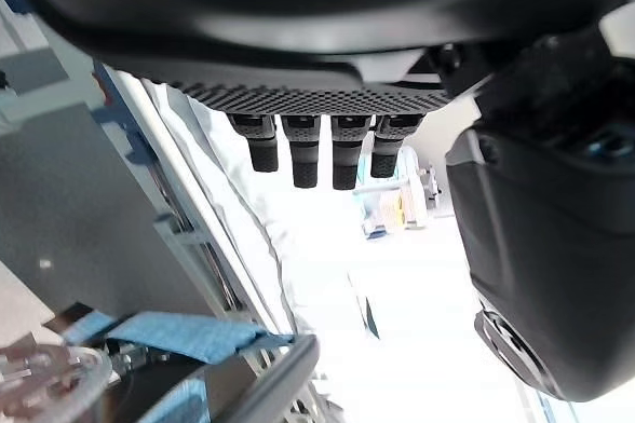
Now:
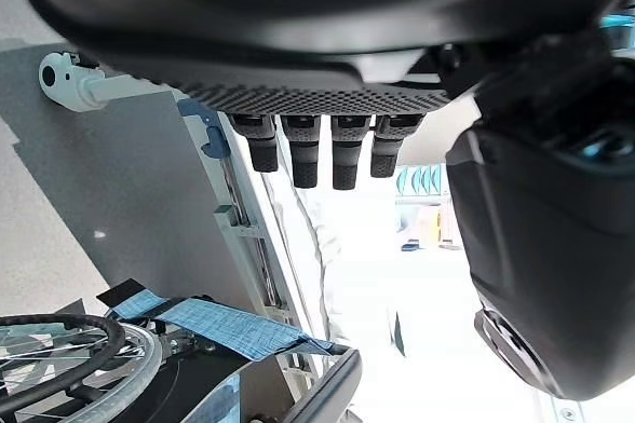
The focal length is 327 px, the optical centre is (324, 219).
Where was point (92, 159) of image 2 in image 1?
[18, 186]
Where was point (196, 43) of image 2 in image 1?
on the gripper
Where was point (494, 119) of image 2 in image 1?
on the gripper
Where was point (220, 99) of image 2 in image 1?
on the gripper
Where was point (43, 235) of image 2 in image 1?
out of view
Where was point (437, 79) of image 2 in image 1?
on the gripper
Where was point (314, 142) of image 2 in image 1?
on the gripper
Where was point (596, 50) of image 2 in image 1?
on the gripper
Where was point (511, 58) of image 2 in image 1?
on the gripper
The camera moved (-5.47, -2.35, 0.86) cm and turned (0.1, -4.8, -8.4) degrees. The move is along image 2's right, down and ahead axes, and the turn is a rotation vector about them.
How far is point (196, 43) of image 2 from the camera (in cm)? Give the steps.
Match in image 1: it moves with the camera, so can't triangulate
Estimated depth ≈ 5.4 cm
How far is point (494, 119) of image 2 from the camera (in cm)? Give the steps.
Match in image 1: it moves with the camera, so can't triangulate
Estimated depth ≈ 6.1 cm
